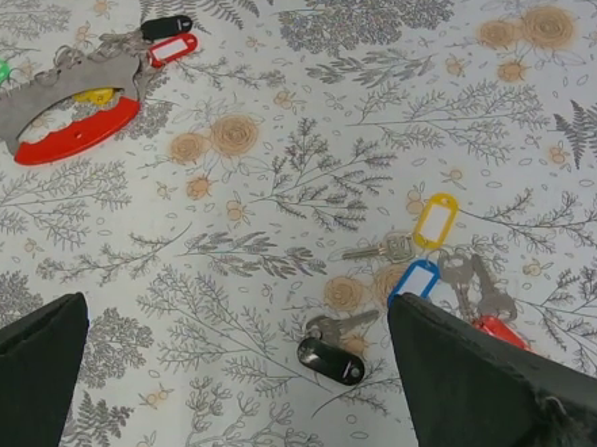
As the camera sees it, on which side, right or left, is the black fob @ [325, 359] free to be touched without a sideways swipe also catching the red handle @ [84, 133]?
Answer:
right
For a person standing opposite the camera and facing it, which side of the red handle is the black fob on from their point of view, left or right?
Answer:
left
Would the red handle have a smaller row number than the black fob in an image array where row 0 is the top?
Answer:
yes
